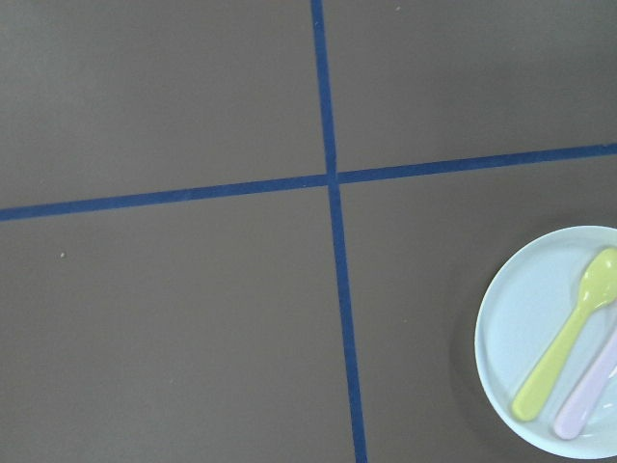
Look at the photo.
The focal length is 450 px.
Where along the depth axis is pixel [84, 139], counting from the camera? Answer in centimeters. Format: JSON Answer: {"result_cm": 38}
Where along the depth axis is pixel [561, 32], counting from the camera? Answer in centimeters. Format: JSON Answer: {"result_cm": 38}
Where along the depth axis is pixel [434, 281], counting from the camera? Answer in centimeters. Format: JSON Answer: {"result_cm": 38}
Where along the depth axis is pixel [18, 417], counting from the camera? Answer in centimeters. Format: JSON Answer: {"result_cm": 37}
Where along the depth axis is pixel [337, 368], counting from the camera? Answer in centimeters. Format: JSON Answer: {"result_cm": 38}
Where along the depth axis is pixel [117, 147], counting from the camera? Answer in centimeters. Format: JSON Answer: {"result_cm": 38}
